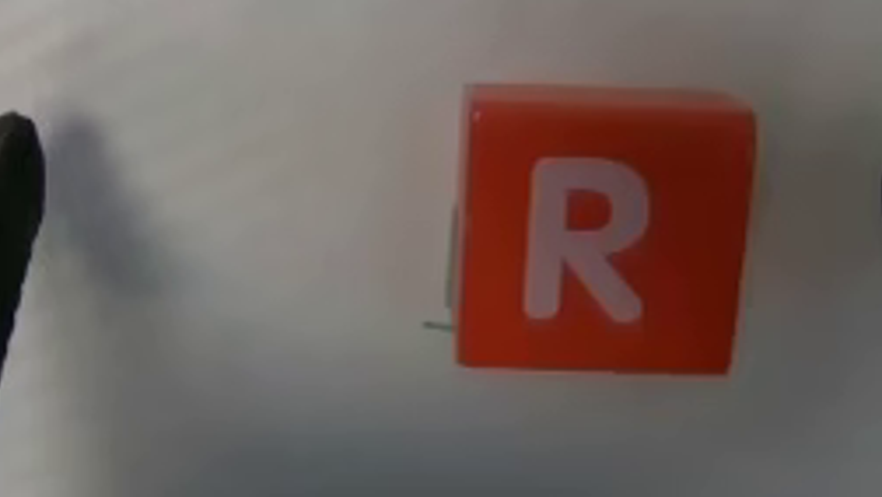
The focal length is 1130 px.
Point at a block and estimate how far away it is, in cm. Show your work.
Pixel: (610, 169)
Edge pixels: (463, 222), (743, 236)
Apparent size = √((743 − 463)² + (236 − 222)²) = 280 px
Real size ≈ 2.8 cm
Distance from the camera = focal length × real size / apparent size = 1130 × 2.8 / 280 = 11.3 cm
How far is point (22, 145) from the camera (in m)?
0.119
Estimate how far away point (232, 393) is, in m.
0.138
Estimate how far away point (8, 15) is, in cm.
12.8
